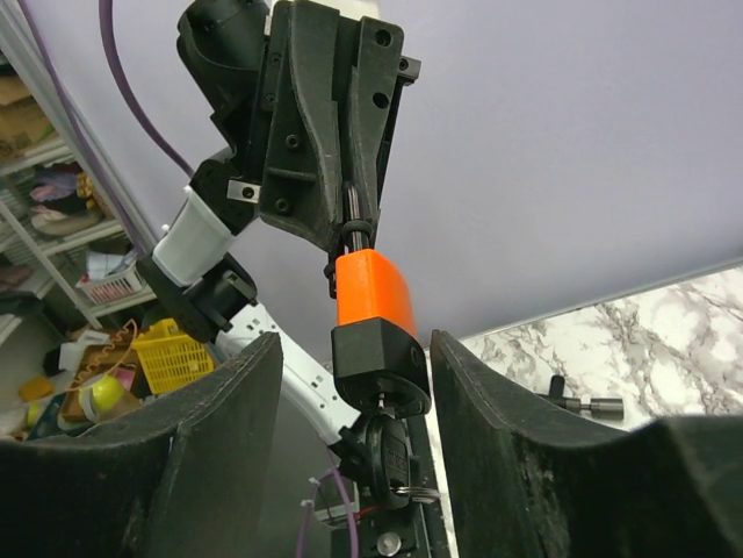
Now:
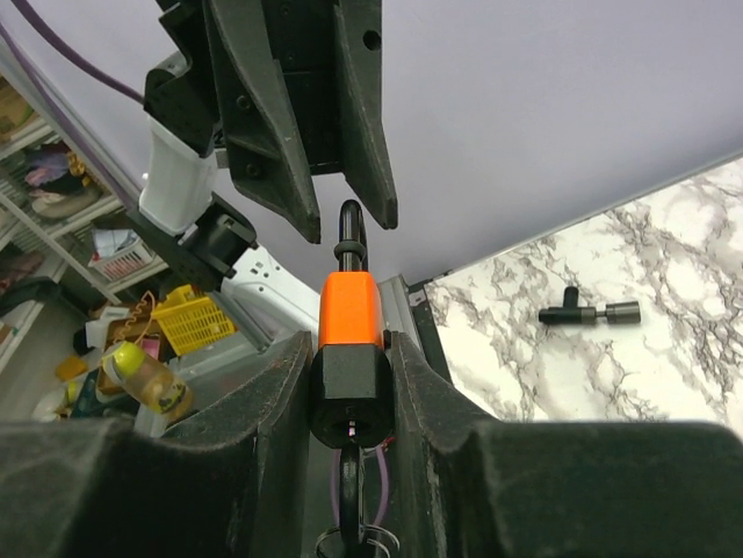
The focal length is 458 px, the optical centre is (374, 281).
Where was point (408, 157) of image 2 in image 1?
[413, 230]
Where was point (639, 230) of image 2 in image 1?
[626, 327]
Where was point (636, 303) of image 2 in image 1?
[620, 401]
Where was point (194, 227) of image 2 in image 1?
[200, 279]
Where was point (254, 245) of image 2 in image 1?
[254, 302]
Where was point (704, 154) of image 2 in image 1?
[690, 261]
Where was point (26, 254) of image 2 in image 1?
[14, 266]
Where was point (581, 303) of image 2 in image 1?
[566, 394]
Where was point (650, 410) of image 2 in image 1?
hidden
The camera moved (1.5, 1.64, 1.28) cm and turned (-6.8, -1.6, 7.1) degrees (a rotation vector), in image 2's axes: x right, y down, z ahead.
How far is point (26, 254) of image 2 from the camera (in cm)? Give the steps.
Same point in image 1: (14, 266)
Lens distortion: small
Without the rotation = (14, 266) rotated by (6.8, 1.6, -7.1) degrees = (30, 256)
Parallax in x = 30 - 26 = 4 px, too small to triangulate
Depth ≈ 237.7 cm
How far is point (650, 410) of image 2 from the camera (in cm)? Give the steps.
Same point in image 1: hidden, so can't triangulate
Depth ≈ 52.2 cm
